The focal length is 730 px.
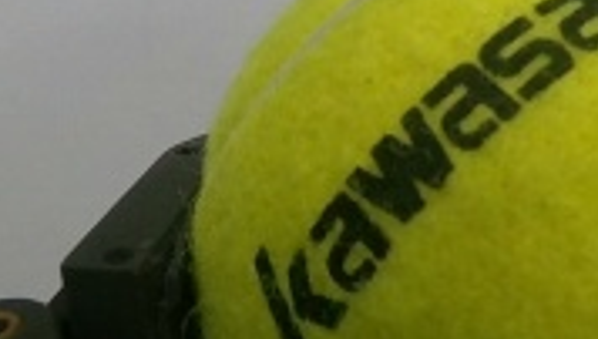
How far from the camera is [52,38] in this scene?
9.73 inches

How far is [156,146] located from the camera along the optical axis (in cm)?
23.6

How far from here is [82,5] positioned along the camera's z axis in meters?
0.253

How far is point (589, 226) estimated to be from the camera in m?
0.047

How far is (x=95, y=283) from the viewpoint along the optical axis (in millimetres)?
76

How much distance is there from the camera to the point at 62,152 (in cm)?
23.2

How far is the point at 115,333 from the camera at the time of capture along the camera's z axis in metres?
0.077

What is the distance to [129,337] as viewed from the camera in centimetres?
7.6
